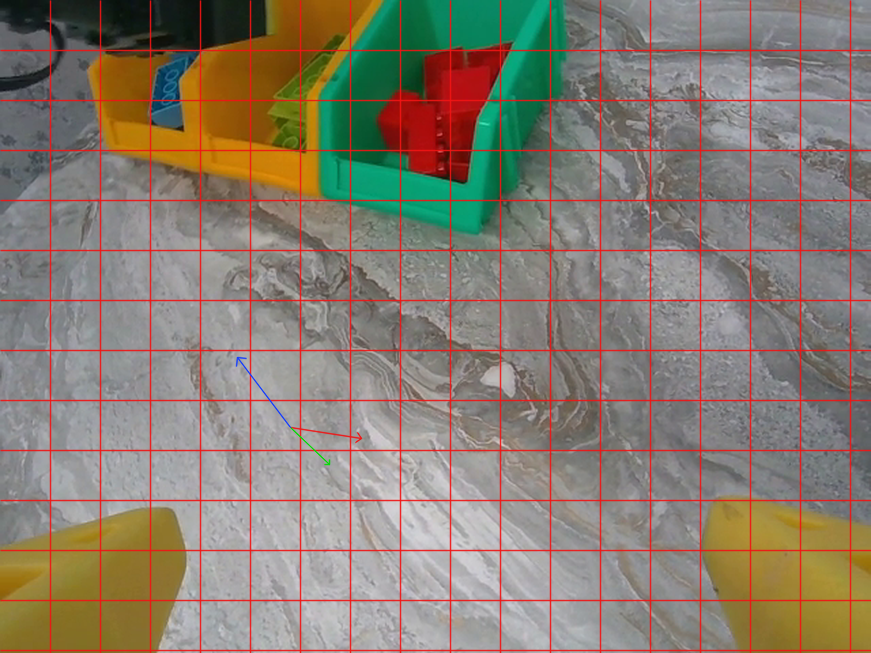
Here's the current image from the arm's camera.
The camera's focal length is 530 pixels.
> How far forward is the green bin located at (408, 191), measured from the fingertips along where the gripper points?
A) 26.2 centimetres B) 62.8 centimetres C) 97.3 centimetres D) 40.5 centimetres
A
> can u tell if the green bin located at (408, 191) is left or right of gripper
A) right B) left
B
